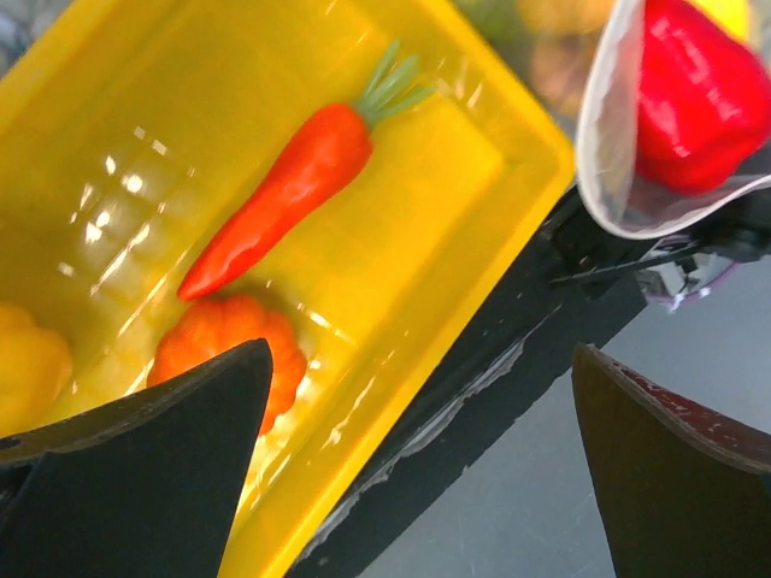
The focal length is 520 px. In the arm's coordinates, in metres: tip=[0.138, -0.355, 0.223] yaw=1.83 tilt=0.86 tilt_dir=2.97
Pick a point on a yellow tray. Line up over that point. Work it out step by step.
Yellow tray: at (439, 205)
Spot straight below the gripper: (294, 281)
Gap right in the image ≈ 0.099 m
Gap up in the image ≈ 0.051 m
Image right, in the arm's axes = (cos(yaw), sin(yaw)) = (cos(1.83), sin(1.83)) = (-0.256, 0.967)
Image up, in the arm's axes = (-sin(yaw), cos(yaw)) = (-0.967, -0.256)
Move = gap right · image right + gap up · image up = 0.099 · (-0.256, 0.967) + 0.051 · (-0.967, -0.256) = (-0.075, 0.083) m
Goal = tip + move = (0.138, -0.355) + (-0.075, 0.083) = (0.063, -0.272) m
Distance to move = √((-0.075)² + 0.083²) = 0.112 m
Lined up to begin with (within 0.02 m)? 0.112 ≥ 0.02, so no
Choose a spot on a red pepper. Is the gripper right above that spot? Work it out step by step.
Red pepper: at (696, 102)
Spot straight below the gripper: (294, 281)
Gap right in the image ≈ 0.152 m
Gap up in the image ≈ 0.094 m
Image right, in the arm's axes = (cos(yaw), sin(yaw)) = (cos(1.83), sin(1.83)) = (-0.256, 0.967)
Image up, in the arm's axes = (-sin(yaw), cos(yaw)) = (-0.967, -0.256)
Move = gap right · image right + gap up · image up = 0.152 · (-0.256, 0.967) + 0.094 · (-0.967, -0.256) = (-0.130, 0.123) m
Goal = tip + move = (0.138, -0.355) + (-0.130, 0.123) = (0.008, -0.232) m
Distance to move = √((-0.130)² + 0.123²) = 0.179 m
Lined up (within 0.02 m)? 0.179 ≥ 0.02, so no
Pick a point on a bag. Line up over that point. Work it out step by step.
Bag: at (657, 181)
Spot straight below the gripper: (294, 281)
Gap right in the image ≈ 0.155 m
Gap up in the image ≈ 0.060 m
Image right, in the arm's axes = (cos(yaw), sin(yaw)) = (cos(1.83), sin(1.83)) = (-0.256, 0.967)
Image up, in the arm's axes = (-sin(yaw), cos(yaw)) = (-0.967, -0.256)
Move = gap right · image right + gap up · image up = 0.155 · (-0.256, 0.967) + 0.060 · (-0.967, -0.256) = (-0.098, 0.135) m
Goal = tip + move = (0.138, -0.355) + (-0.098, 0.135) = (0.040, -0.220) m
Distance to move = √((-0.098)² + 0.135²) = 0.167 m
Lined up to begin with (within 0.02 m)? 0.167 ≥ 0.02, so no
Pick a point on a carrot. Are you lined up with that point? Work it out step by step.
Carrot: at (282, 199)
Spot straight below the gripper: (294, 281)
Gap right in the image ≈ -0.012 m
Gap up in the image ≈ 0.051 m
Image right, in the arm's axes = (cos(yaw), sin(yaw)) = (cos(1.83), sin(1.83)) = (-0.256, 0.967)
Image up, in the arm's axes = (-sin(yaw), cos(yaw)) = (-0.967, -0.256)
Move = gap right · image right + gap up · image up = -0.012 · (-0.256, 0.967) + 0.051 · (-0.967, -0.256) = (-0.046, -0.025) m
Goal = tip + move = (0.138, -0.355) + (-0.046, -0.025) = (0.092, -0.380) m
Distance to move = √((-0.046)² + (-0.025)²) = 0.052 m
Lined up (within 0.02 m)? 0.052 ≥ 0.02, so no
